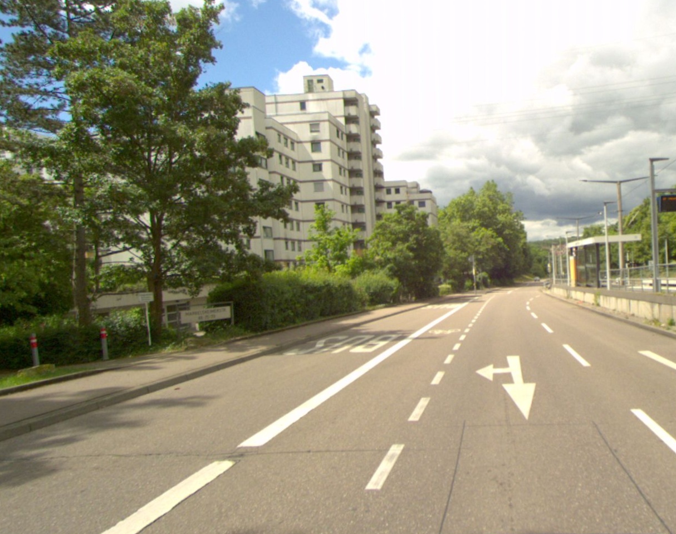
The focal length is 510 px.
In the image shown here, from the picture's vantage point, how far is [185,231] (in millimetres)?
17244

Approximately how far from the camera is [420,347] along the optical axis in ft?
43.3

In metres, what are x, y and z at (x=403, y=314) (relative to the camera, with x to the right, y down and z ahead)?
(3.56, 2.51, 26.74)

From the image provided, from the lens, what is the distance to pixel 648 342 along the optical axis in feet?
35.4

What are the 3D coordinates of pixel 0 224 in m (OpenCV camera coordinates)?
(-12.69, -1.64, 25.41)

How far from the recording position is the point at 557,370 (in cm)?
838

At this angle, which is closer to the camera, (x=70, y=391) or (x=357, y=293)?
(x=70, y=391)

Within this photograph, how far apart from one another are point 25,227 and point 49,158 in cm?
2120

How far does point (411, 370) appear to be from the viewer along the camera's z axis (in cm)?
982

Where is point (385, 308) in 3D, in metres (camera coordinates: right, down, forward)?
(3.09, 2.55, 31.06)

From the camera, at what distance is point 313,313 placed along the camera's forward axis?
2200cm

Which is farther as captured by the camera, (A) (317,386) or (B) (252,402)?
(A) (317,386)

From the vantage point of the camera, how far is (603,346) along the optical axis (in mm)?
10674

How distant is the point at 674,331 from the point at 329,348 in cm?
931

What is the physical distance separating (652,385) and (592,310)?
52.7 feet

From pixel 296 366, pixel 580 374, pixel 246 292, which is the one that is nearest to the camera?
pixel 580 374

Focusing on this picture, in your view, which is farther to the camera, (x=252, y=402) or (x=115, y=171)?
(x=115, y=171)

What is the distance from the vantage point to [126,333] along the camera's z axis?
1560cm

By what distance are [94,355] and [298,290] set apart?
259 inches

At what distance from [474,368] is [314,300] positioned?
12.9 m

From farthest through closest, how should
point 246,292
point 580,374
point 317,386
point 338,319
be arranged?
point 338,319 → point 246,292 → point 317,386 → point 580,374

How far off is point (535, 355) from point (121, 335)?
10975mm

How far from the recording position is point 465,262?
2391 inches
